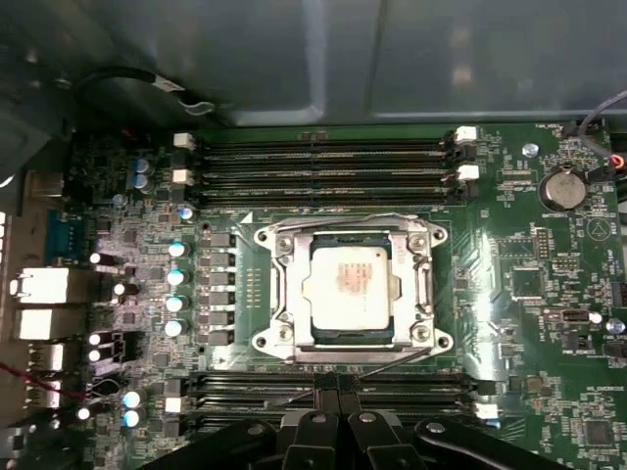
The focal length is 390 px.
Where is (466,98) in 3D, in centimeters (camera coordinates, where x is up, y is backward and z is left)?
(7.1, -19.2, -7.6)

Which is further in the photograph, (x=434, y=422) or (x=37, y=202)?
(x=37, y=202)

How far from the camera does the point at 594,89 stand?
0.18m

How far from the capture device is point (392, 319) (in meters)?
0.20

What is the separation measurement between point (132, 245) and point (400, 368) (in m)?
0.16

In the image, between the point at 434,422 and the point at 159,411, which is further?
the point at 159,411

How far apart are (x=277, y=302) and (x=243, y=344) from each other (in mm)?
29

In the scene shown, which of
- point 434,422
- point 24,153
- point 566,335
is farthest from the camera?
point 566,335

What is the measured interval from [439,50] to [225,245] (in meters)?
0.14

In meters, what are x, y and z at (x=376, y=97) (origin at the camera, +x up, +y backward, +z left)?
(0.071, -0.191, -0.031)

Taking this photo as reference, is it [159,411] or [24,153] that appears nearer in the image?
[24,153]

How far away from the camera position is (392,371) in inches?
7.72

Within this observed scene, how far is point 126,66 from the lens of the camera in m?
0.17

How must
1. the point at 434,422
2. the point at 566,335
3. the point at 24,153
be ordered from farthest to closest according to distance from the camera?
the point at 566,335, the point at 24,153, the point at 434,422

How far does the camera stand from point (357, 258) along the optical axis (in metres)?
0.20

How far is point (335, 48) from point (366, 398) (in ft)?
0.52

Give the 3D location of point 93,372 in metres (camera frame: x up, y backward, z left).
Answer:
(-0.070, -0.204, 0.117)

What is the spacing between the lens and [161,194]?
0.22m

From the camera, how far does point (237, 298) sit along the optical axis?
0.21m

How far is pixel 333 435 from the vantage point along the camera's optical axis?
0.10 m

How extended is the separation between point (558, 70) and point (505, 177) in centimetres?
5.8

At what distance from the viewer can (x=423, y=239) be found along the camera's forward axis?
20.1 cm

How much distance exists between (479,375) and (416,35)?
0.529 feet
